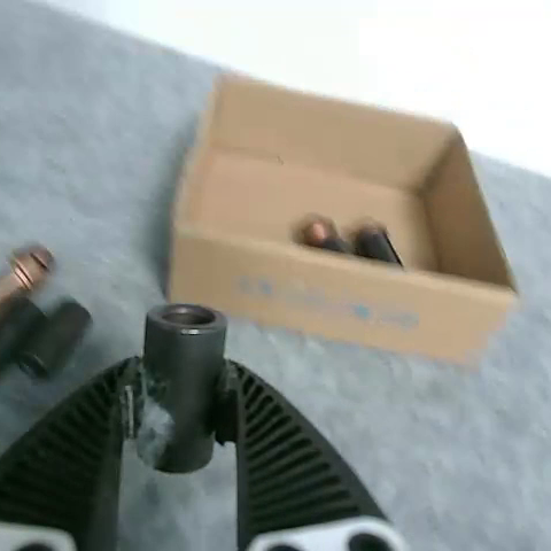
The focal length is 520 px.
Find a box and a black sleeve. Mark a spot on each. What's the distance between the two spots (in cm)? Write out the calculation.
Box: pixel (343, 303), depth ≈ 23.4 cm
Black sleeve: pixel (185, 346), depth ≈ 11.7 cm
Offset in the image plane ≈ 6.7 cm
Depth offset = 23.4 - 11.7 = 11.7 cm
Total distance = √(offset in the image plane² + depth offset²) = √(6.7² + 11.7²) = 13.5 cm
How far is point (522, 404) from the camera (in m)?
0.241
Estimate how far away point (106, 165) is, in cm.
32.9
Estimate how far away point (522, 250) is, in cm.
32.6
